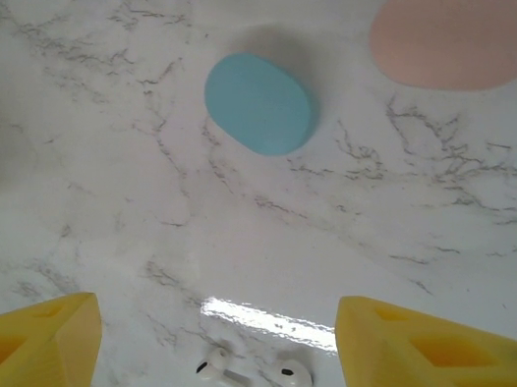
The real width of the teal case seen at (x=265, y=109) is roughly 4.1 centimetres.
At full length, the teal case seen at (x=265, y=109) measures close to 6.0 centimetres.
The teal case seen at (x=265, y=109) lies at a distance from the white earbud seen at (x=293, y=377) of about 14.2 centimetres.
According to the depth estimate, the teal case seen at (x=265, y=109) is 18.5 centimetres from the camera.
